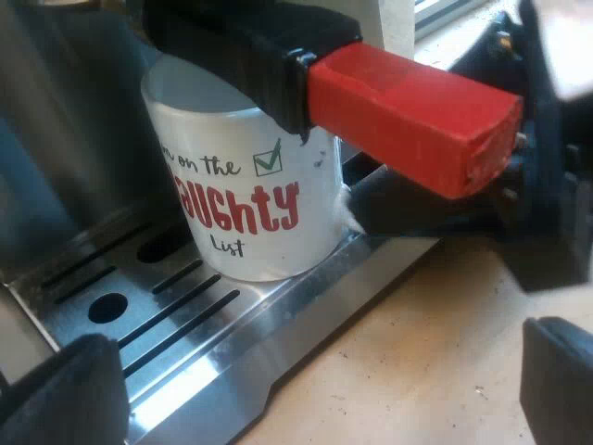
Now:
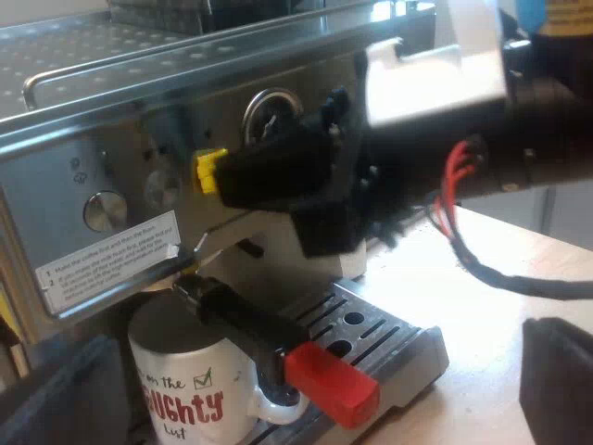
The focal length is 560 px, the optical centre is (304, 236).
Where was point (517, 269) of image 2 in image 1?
out of view
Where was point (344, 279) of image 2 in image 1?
hidden
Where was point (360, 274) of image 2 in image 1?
hidden
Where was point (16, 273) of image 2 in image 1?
out of view
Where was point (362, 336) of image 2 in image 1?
hidden
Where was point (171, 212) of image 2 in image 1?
out of view
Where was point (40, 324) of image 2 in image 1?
out of view
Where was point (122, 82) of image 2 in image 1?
out of view
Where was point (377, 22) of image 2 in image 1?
out of view
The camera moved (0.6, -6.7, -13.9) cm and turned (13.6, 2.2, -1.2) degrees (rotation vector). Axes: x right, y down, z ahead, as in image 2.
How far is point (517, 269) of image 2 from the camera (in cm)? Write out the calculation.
Match in image 1: out of view, so can't triangulate
Estimated depth ≈ 66.6 cm
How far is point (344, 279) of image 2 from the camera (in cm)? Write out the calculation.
Match in image 1: hidden, so can't triangulate
Estimated depth ≈ 58.2 cm
